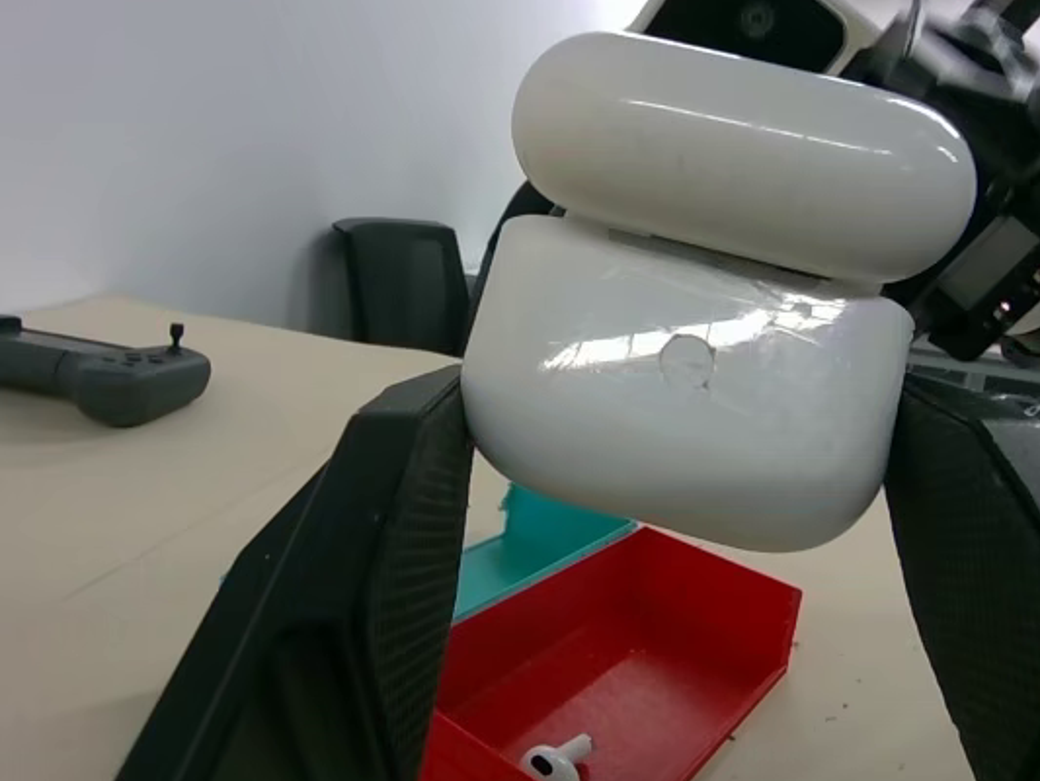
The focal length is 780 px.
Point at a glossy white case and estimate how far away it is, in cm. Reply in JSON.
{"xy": [695, 391], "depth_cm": 8.7}
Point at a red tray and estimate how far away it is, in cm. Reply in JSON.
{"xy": [644, 649], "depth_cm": 33.4}
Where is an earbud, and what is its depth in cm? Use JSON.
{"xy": [543, 762], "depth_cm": 21.9}
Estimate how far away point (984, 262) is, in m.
0.180
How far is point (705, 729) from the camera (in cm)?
29.2
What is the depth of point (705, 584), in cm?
33.8
